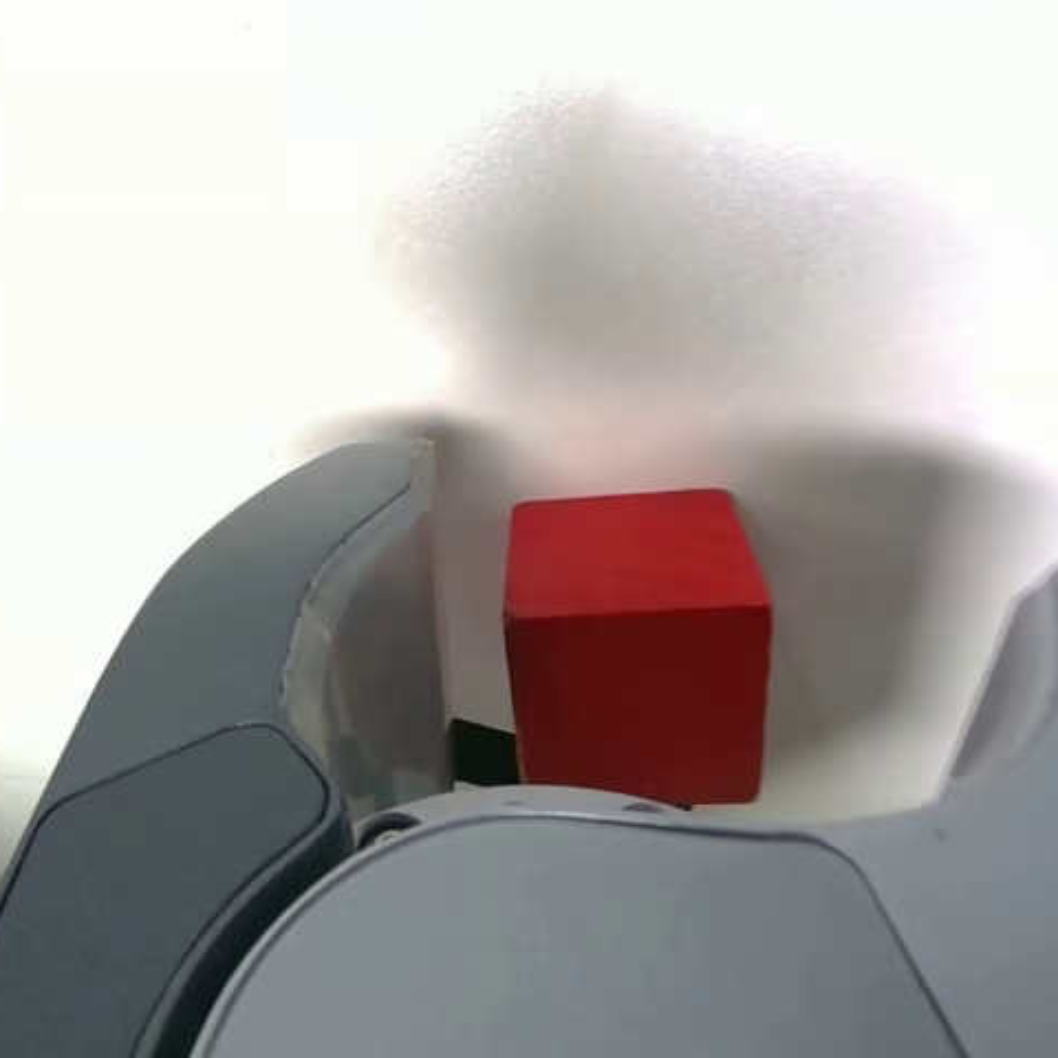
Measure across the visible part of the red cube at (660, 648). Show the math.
Actual span ≈ 3.8 cm
Endpoints: (505, 648), (770, 648)
Span in pixels = 770 - 505 = 265 px
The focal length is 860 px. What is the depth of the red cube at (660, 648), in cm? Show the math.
Distance from the camera = focal length × actual span / span in pixels = 860 × 3.8 / 265 = 12.3 cm
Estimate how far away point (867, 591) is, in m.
0.166
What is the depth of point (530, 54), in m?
0.129
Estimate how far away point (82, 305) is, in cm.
15.7
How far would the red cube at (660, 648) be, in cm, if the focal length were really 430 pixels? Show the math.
Distance from the camera = focal length × actual span / span in pixels = 430 × 3.8 / 265 = 6.2 cm
